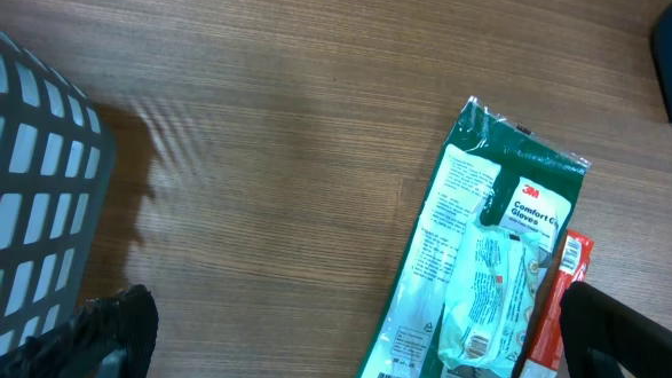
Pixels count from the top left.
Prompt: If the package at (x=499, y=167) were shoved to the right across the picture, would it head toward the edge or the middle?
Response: the edge

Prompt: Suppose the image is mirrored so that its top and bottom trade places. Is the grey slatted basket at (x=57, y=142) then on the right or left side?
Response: left

